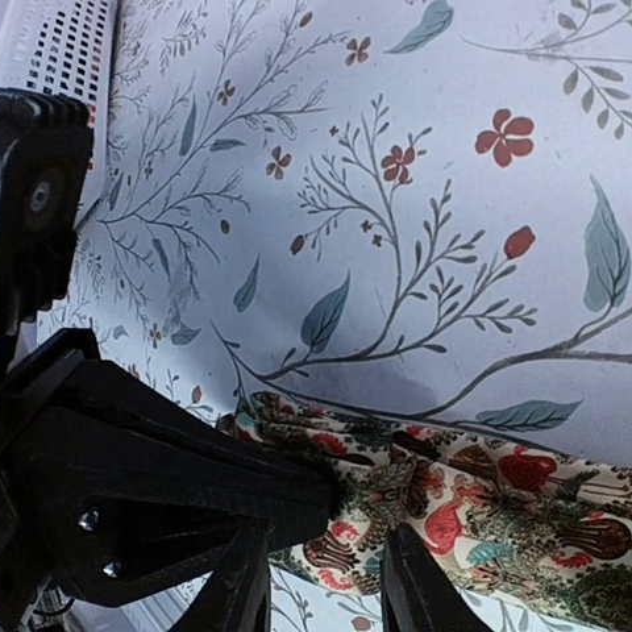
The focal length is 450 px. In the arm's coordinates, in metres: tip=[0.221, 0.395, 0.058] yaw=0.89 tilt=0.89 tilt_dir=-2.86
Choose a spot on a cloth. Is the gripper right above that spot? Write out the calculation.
Cloth: pixel (602, 545)
Where the gripper would land: (381, 515)
Error right in the picture ~ 0.054 m
Error up in the picture ~ -0.004 m
Picture right, in the arm's axes = (cos(yaw), sin(yaw)) = (cos(0.89), sin(0.89)) = (0.629, 0.777)
Picture up, in the arm's axes = (-sin(yaw), cos(yaw)) = (-0.777, 0.629)
Move = error right * picture right + error up * picture up = 0.054 * (0.629, 0.777) + (-0.004) * (-0.777, 0.629) = (0.037, 0.039) m
Goal = tip + move = (0.221, 0.395) + (0.037, 0.039) = (0.258, 0.434) m
Length of the move = sqrt(0.037**2 + 0.039**2) = 0.054 m
Lined up (within 0.02 m)? 0.054 >= 0.02, so no
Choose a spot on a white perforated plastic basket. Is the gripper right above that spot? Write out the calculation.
White perforated plastic basket: pixel (55, 42)
Where the gripper would land: (381, 515)
Error right in the picture ~ -0.256 m
Error up in the picture ~ 0.267 m
Picture right, in the arm's axes = (cos(yaw), sin(yaw)) = (cos(0.89), sin(0.89)) = (0.629, 0.777)
Picture up, in the arm's axes = (-sin(yaw), cos(yaw)) = (-0.777, 0.629)
Move = error right * picture right + error up * picture up = -0.256 * (0.629, 0.777) + 0.267 * (-0.777, 0.629) = (-0.368, -0.031) m
Goal = tip + move = (0.221, 0.395) + (-0.368, -0.031) = (-0.147, 0.364) m
Length of the move = sqrt((-0.368)**2 + (-0.031)**2) = 0.369 m
Lined up (within 0.02 m)? 0.369 >= 0.02, so no
